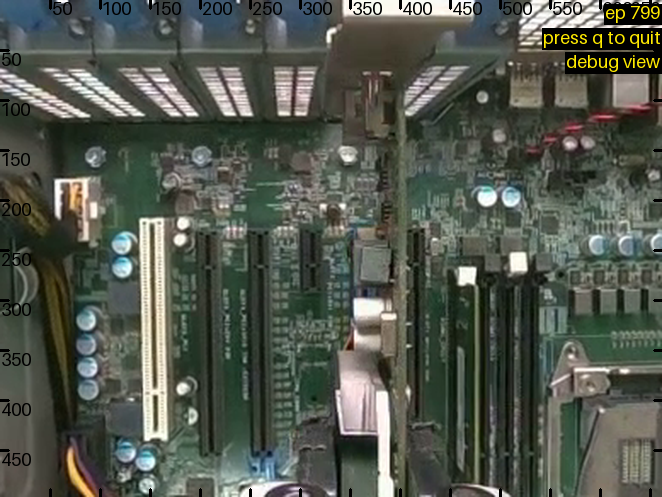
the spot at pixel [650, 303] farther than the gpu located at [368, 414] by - 136 millimetres.
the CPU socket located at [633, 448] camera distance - 282 millimetres.
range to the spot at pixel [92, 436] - 252 millimetres.
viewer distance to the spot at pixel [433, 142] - 273 millimetres.
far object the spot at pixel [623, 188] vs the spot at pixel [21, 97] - The spot at pixel [623, 188].
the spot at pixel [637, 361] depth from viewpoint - 281 millimetres.
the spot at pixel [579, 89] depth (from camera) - 259 millimetres.
